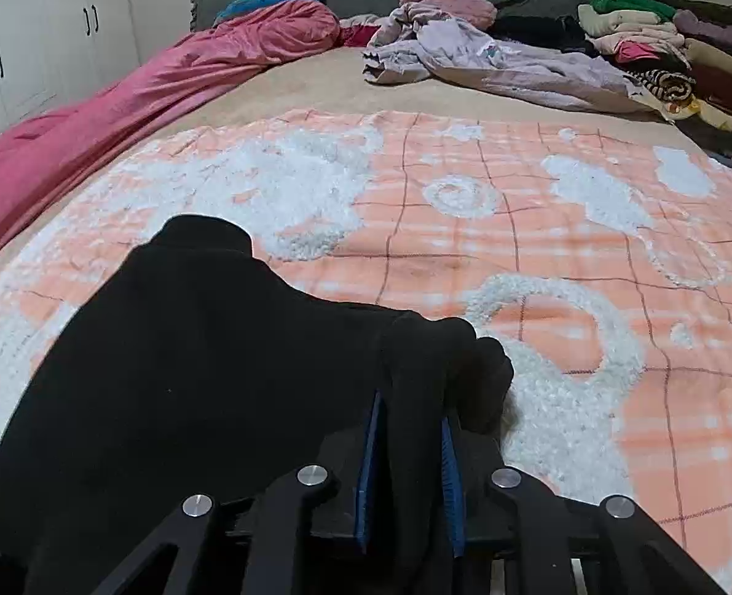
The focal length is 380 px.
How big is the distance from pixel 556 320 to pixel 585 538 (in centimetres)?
14.0

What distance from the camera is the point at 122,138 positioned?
0.63 metres

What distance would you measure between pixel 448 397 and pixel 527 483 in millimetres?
40

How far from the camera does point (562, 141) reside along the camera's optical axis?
0.37 m

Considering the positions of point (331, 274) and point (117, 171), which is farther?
point (117, 171)

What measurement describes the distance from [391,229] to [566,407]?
16.1 centimetres

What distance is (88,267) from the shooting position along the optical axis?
0.28 m

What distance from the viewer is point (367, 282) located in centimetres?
21.6

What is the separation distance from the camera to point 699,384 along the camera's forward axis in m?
0.13

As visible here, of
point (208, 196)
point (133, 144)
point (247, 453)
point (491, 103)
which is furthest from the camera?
point (133, 144)

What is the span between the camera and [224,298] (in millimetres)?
158

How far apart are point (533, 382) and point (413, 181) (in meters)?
0.21

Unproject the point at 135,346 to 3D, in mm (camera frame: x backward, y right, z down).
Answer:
(-133, -96, 19)

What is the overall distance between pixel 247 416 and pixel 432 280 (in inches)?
5.07

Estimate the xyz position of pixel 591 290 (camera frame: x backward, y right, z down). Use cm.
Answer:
(-18.9, 12.9, -0.5)

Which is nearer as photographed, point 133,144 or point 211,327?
point 211,327

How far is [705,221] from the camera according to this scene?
0.773 feet

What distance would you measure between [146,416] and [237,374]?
0.04 m

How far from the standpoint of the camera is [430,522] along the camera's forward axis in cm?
8.1

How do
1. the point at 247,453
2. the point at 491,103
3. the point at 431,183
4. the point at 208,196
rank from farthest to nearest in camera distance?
1. the point at 491,103
2. the point at 208,196
3. the point at 431,183
4. the point at 247,453

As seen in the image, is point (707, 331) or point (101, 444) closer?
point (101, 444)

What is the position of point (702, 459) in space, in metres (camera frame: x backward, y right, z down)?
(-0.104, 0.147, 0.072)

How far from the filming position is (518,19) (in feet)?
3.86
